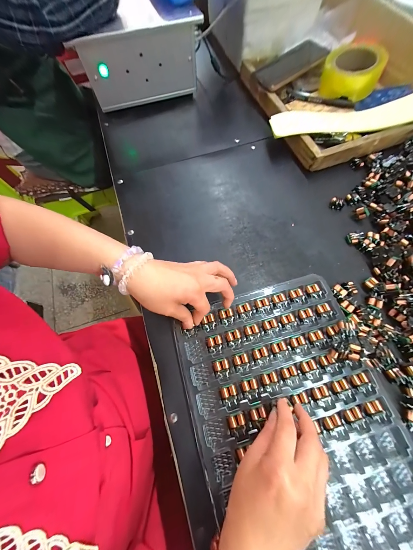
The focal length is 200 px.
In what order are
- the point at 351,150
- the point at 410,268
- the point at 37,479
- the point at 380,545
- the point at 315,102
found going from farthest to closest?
1. the point at 315,102
2. the point at 351,150
3. the point at 410,268
4. the point at 380,545
5. the point at 37,479

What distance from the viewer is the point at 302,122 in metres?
0.402

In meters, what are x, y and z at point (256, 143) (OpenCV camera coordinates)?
(0.112, -0.293, 0.450)

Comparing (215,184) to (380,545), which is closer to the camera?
(380,545)

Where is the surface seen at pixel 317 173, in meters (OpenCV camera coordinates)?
(0.230, -0.209, 0.416)

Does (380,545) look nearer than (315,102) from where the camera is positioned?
Yes

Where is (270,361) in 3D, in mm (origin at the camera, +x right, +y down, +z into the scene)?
(85, 115, 270)

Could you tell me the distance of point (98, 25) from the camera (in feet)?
1.140

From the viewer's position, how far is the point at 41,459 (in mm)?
152

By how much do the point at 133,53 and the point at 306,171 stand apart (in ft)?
1.356

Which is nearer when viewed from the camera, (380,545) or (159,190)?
(380,545)

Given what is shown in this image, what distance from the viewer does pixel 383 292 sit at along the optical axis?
302mm

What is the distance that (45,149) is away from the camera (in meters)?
0.550

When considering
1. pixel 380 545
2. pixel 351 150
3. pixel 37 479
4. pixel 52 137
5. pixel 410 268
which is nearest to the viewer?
pixel 37 479

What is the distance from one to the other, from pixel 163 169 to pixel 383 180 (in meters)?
0.426

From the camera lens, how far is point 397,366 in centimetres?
26.9

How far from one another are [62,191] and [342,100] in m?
0.823

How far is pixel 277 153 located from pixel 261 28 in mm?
315

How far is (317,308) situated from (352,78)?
48.7 cm

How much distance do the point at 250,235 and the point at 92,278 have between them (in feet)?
3.306

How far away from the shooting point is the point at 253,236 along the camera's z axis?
35.9cm

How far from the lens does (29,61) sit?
17.87 inches

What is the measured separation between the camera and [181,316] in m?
0.259
